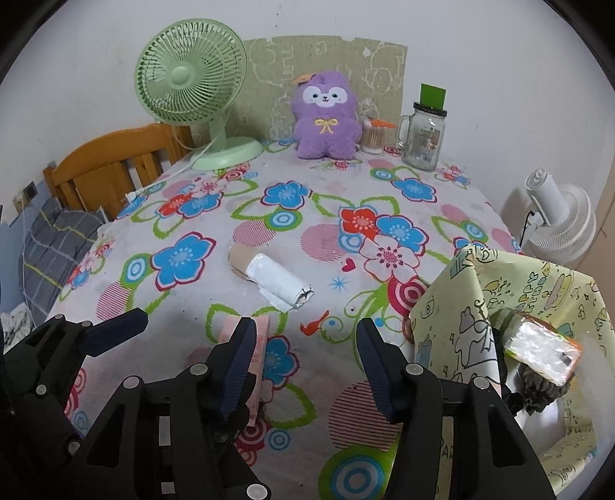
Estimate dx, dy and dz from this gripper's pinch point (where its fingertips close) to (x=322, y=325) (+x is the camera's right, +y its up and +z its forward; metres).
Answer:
(0.013, -0.016, 0.068)

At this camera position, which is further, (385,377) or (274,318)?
(274,318)

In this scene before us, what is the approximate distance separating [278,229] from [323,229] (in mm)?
55

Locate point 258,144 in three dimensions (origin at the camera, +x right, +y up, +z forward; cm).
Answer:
(-10.7, 27.2, 48.6)

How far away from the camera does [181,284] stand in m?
0.23

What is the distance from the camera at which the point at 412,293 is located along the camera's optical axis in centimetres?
21.6

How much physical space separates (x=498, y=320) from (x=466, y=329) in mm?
87

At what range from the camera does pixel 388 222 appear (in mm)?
297

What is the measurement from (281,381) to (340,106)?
0.47 m

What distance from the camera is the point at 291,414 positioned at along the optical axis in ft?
0.48

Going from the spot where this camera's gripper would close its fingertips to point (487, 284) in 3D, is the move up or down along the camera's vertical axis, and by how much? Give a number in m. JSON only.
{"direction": "up", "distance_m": 0.023}

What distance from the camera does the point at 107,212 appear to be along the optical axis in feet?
2.31

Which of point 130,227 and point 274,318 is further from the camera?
point 130,227

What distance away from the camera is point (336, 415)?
5.69 inches

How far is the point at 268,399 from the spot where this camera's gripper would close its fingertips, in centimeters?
7.4

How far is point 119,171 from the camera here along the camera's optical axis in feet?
1.92

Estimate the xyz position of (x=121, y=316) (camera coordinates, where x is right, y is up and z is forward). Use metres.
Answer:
(-0.122, -0.035, 0.119)

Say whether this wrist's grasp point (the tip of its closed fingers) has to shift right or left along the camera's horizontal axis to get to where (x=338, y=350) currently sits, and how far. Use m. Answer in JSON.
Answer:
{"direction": "right", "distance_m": 0.025}

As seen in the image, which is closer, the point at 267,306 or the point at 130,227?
the point at 267,306

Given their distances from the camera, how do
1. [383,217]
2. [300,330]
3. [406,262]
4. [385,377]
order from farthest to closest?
[383,217] > [406,262] > [300,330] > [385,377]

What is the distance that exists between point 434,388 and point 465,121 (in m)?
0.67

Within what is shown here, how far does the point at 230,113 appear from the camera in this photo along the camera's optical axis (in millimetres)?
506

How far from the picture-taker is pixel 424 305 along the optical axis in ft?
0.53

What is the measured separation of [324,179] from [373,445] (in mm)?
369

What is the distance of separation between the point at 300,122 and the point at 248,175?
15.7 centimetres

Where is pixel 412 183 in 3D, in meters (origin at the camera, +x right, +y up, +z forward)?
(0.194, 0.146, 0.382)

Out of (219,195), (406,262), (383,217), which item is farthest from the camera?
(219,195)
